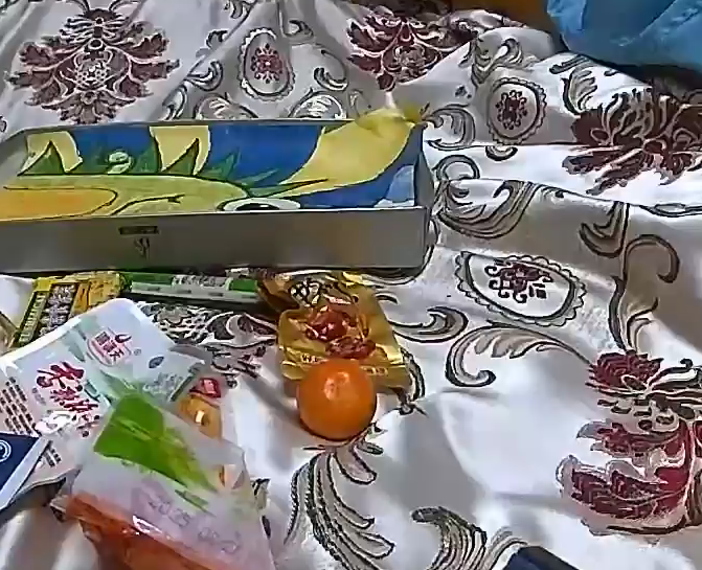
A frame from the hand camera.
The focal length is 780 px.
> the depth at the spot at pixel 629,516?
(A) 3.7 centimetres
(B) 14.0 centimetres
(C) 7.2 centimetres
(D) 27.3 centimetres
D
> Is the spot at pixel 138,402 further away from the camera than the spot at pixel 196,328?
(A) Yes
(B) No
B
> hey which is further back, the spot at pixel 61,562 or the spot at pixel 519,302
(A) the spot at pixel 519,302
(B) the spot at pixel 61,562
A
> Report the depth value at the spot at pixel 161,440.
(A) 7.4 centimetres
(B) 12.6 centimetres
(C) 21.4 centimetres
(D) 36.2 centimetres
C
> How far into the scene is the spot at pixel 458,539, counting from the camera?
(A) 25.9 centimetres
(B) 3.4 centimetres
(C) 13.2 centimetres
(D) 6.7 centimetres
A
